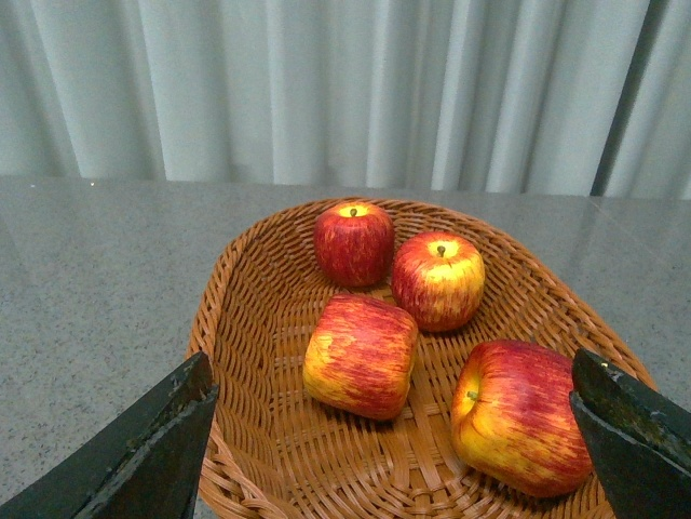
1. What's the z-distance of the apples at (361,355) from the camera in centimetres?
About 22.3 cm
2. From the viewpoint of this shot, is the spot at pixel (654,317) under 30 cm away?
No
